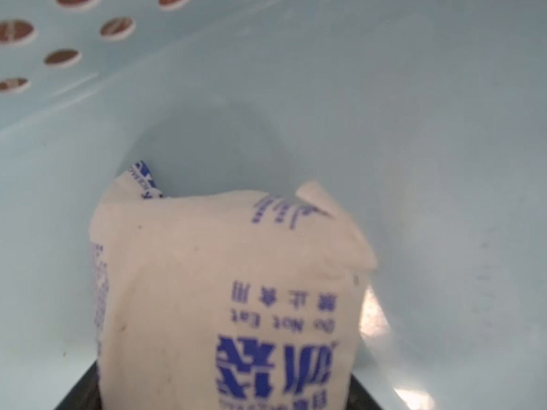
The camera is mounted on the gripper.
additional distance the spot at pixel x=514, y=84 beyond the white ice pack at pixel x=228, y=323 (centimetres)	3.1
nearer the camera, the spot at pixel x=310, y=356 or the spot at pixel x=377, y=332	spot at pixel x=310, y=356
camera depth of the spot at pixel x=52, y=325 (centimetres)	9.9
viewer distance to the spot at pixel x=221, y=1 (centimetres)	8.1
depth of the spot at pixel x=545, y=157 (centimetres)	10.0
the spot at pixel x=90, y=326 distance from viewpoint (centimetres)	10.1
